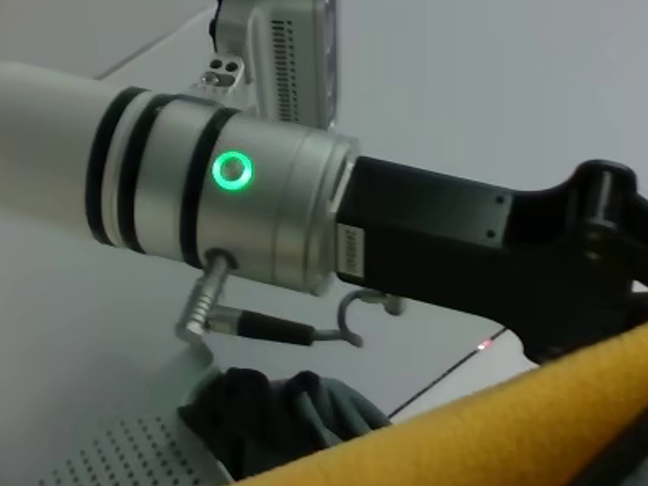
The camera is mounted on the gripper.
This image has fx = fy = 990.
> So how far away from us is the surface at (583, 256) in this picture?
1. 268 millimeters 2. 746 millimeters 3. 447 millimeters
1
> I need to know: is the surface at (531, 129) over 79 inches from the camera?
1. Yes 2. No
2
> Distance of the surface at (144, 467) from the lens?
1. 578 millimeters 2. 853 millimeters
1
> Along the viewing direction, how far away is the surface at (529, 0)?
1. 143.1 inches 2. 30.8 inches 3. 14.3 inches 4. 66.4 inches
2
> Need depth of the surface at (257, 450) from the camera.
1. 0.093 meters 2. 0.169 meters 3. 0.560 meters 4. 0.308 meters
3
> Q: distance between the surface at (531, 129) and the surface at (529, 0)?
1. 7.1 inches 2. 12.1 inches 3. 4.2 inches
3
